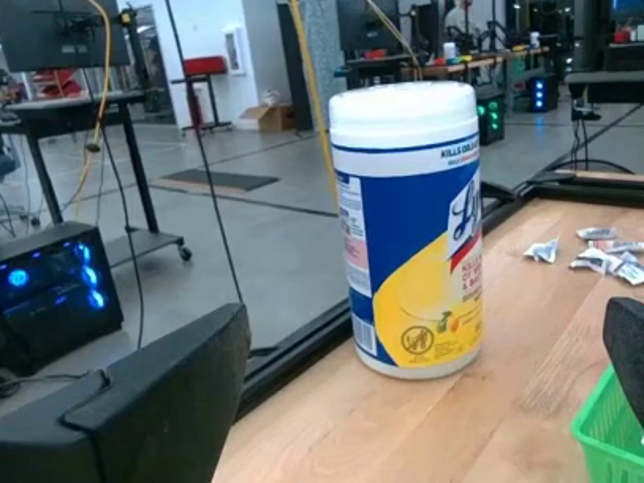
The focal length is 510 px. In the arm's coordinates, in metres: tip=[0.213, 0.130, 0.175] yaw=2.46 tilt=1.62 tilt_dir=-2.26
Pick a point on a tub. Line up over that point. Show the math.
Tub: at (412, 224)
Spot straight below the gripper: below the image
Offset right in the image ≈ 0.008 m
Offset up in the image ≈ 0.216 m
Image right, in the arm's axes = (cos(yaw), sin(yaw)) = (cos(2.46), sin(2.46)) = (-0.777, 0.630)
Image up, in the arm's axes = (-sin(yaw), cos(yaw)) = (-0.630, -0.777)
Move = offset right × image right + offset up × image up = 0.008 × (-0.777, 0.630) + 0.216 × (-0.630, -0.777) = (-0.142, -0.163) m
Target = tip + move = (0.213, 0.130) + (-0.142, -0.163) = (0.071, -0.033) m
Length of the move = √((-0.142)² + (-0.163)²) = 0.216 m
Already lined up (within 0.02 m)? 0.216 ≥ 0.02, so no
